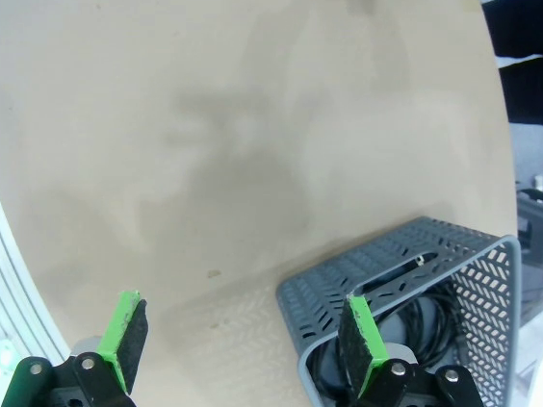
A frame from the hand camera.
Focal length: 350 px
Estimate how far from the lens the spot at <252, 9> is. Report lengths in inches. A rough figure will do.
12in
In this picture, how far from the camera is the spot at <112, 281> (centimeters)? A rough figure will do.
31cm
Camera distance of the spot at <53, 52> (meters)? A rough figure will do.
0.27m
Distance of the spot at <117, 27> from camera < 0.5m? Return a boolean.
True
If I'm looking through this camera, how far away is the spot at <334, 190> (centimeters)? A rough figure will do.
34cm
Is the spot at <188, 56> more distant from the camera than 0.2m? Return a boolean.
True
